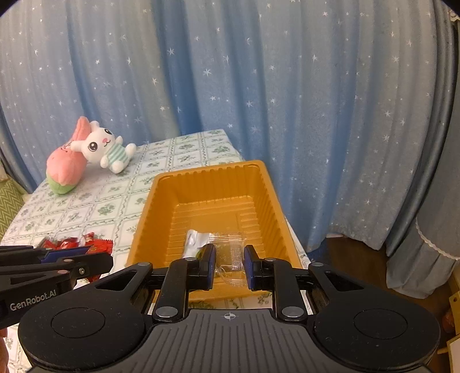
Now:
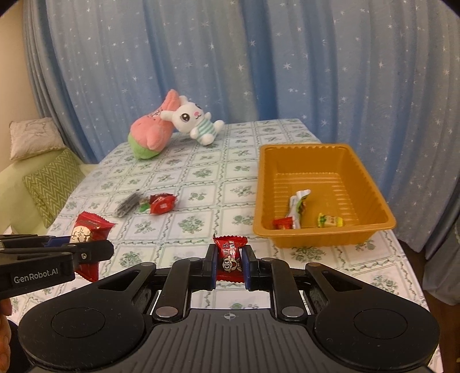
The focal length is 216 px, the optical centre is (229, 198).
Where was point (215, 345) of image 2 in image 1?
on the gripper
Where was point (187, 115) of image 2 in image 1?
[94, 144]
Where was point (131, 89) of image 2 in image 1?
[58, 115]
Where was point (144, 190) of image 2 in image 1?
[56, 231]
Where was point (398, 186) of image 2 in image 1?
[346, 187]
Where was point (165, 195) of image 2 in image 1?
[69, 239]
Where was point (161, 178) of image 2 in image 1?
[71, 217]
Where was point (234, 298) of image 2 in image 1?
hidden
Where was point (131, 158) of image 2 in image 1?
[53, 192]
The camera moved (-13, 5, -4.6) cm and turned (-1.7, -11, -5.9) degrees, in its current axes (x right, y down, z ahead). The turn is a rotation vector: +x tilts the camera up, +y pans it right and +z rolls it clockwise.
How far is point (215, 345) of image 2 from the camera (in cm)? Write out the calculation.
Match in image 1: it moves with the camera, so can't triangulate
Depth by eye ~ 4.4 cm
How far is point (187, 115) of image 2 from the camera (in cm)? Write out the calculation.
Match in image 1: (94, 144)
Lens distortion: too large to triangulate
Depth by eye ~ 61.6 cm
